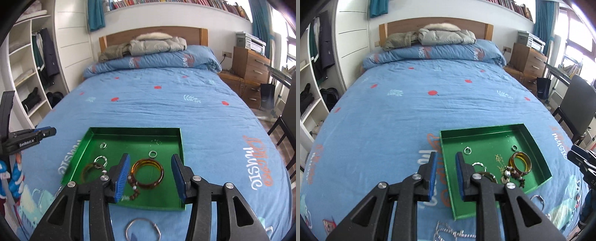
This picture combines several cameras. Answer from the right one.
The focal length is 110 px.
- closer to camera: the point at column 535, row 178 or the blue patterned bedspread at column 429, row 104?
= point at column 535, row 178
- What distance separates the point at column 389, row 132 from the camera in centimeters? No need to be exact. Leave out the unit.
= 32
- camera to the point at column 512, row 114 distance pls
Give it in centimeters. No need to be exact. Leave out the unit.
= 43
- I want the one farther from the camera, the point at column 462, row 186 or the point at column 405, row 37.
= point at column 405, row 37
